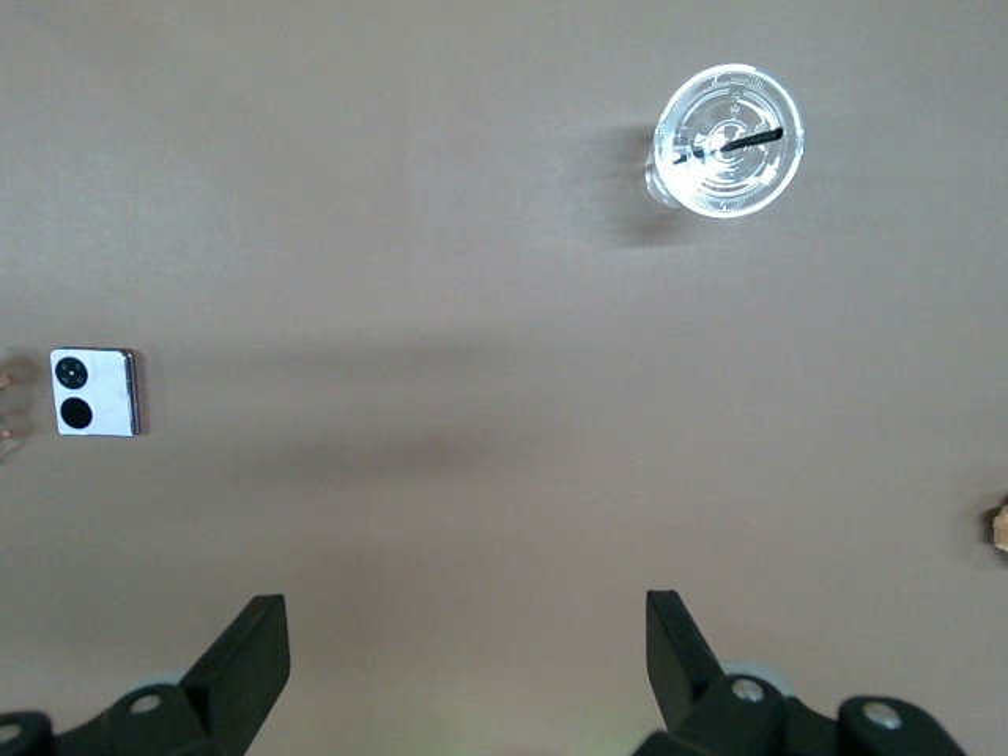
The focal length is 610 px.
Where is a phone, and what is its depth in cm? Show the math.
Pixel: (92, 378)
Endpoints: (95, 348), (95, 435)
Size in pixels = 435 - 348 = 87 px
True size ≈ 8.5 cm
Distance from the camera = focal length · true size / size in pixels = 610 · 8.5 / 87 = 59.6 cm
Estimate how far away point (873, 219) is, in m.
0.538
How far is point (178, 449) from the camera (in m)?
0.609
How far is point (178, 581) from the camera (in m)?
0.638
